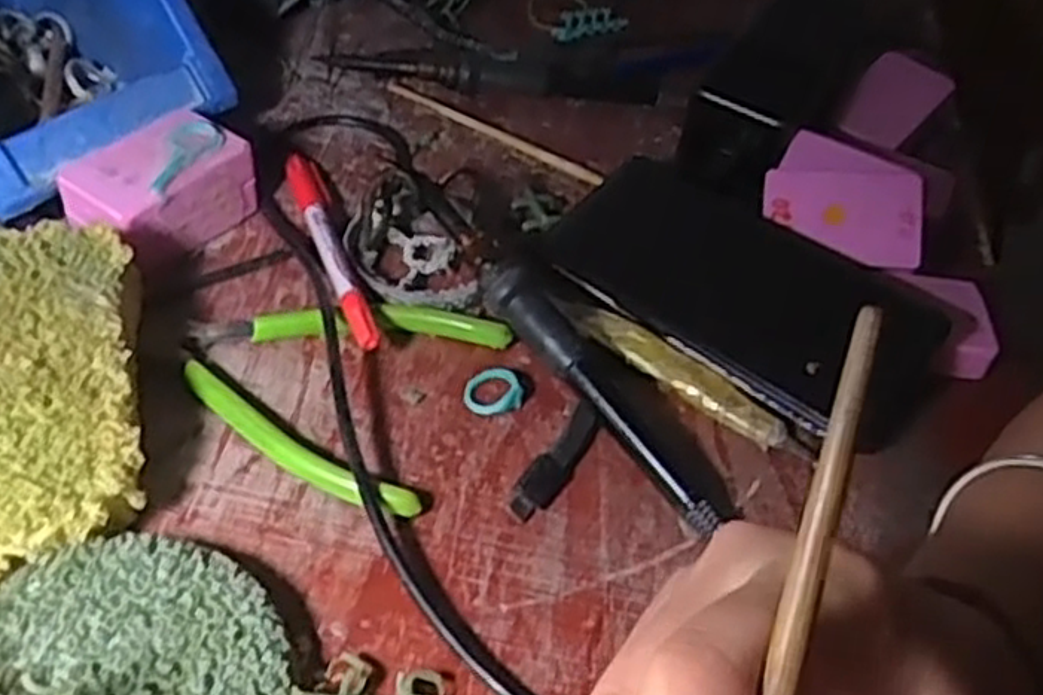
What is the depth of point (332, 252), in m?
0.425
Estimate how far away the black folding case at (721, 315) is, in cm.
43.8
